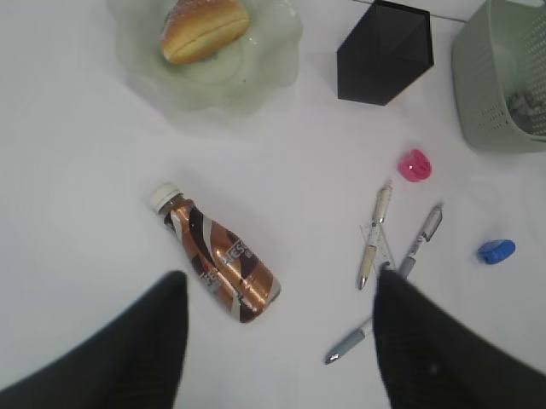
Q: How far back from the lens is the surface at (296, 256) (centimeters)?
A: It's 49.4 cm away.
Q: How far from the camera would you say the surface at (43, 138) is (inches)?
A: It's roughly 17.6 in from the lens.
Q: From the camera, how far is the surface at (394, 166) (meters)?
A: Its depth is about 0.562 m.
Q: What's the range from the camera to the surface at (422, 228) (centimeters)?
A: 54.9 cm.
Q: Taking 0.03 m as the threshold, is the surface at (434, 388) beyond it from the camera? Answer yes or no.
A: yes
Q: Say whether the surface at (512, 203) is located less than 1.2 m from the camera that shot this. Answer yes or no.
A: yes
